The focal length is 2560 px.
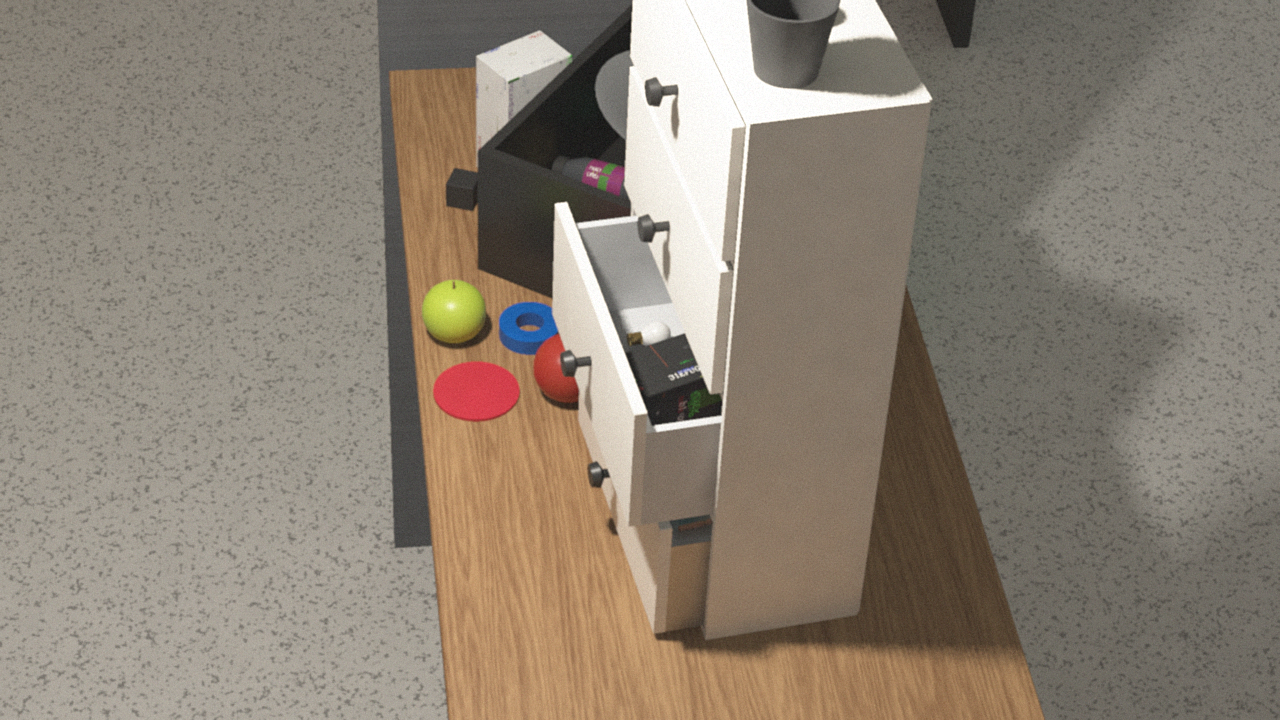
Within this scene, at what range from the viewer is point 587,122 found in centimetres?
306.3

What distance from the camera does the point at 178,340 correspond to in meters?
4.233

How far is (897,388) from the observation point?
2840 mm

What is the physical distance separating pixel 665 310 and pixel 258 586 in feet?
4.458

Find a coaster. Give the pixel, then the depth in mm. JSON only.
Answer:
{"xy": [476, 391], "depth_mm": 2802}

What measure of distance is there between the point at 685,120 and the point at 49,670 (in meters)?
1.779

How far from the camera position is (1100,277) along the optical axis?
14.627 feet

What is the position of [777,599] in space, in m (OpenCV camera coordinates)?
(0.136, 0.237, 2.533)

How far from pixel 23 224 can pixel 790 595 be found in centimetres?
231.4

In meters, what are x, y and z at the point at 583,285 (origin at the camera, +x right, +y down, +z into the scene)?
(-0.055, -0.072, 2.478)

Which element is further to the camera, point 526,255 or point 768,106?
point 526,255

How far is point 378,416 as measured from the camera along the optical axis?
13.499ft

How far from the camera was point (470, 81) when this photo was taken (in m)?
3.247

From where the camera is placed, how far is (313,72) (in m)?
4.822

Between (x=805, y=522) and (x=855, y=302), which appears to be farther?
(x=805, y=522)

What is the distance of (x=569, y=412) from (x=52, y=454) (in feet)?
4.903

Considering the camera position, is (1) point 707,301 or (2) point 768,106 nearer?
(2) point 768,106

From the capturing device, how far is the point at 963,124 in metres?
4.783
